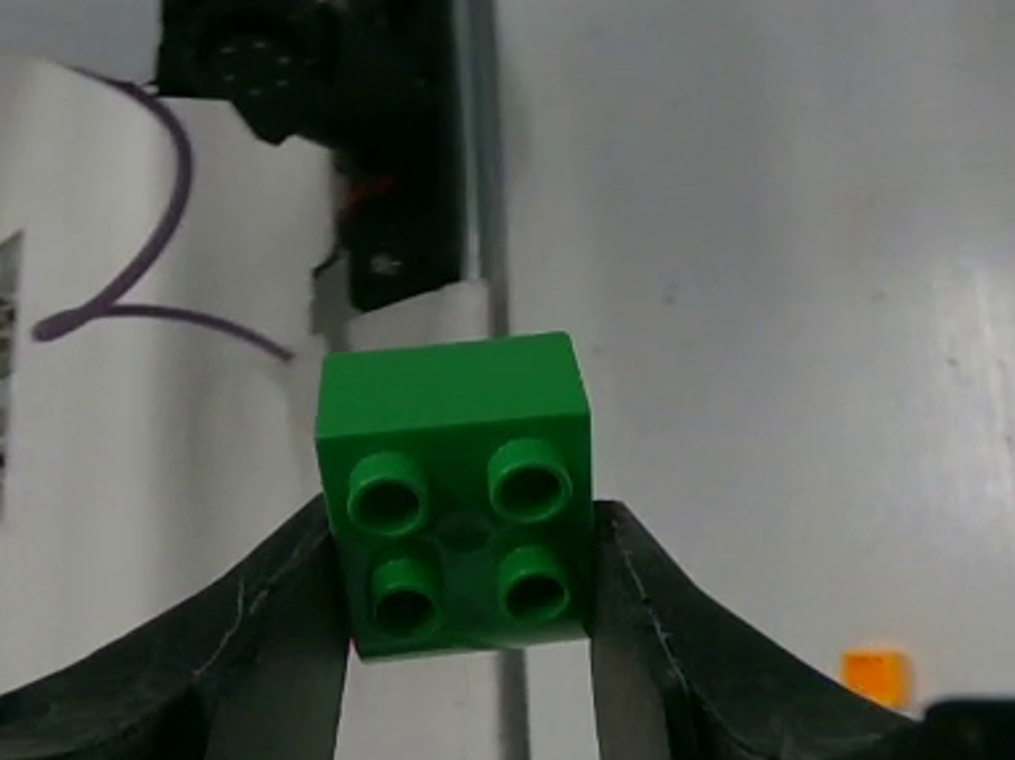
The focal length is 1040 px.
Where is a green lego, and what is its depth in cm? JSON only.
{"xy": [454, 462], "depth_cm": 11.9}
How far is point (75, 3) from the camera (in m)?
0.392
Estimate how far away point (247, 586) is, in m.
0.106
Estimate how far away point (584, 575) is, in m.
0.130
